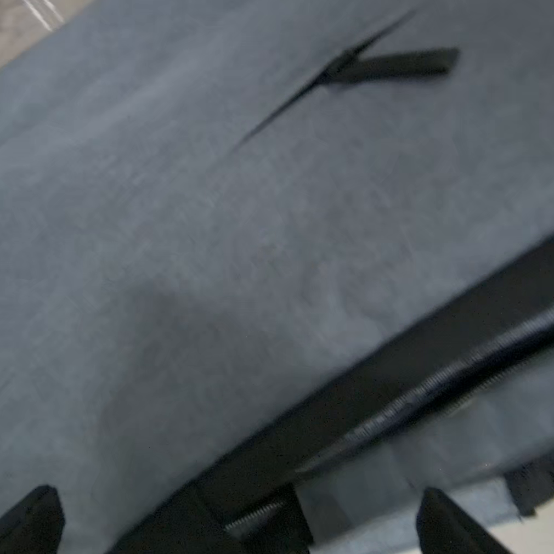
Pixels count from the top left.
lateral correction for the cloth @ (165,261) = Left
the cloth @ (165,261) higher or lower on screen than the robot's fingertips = Higher
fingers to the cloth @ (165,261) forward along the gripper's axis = 7.8 cm
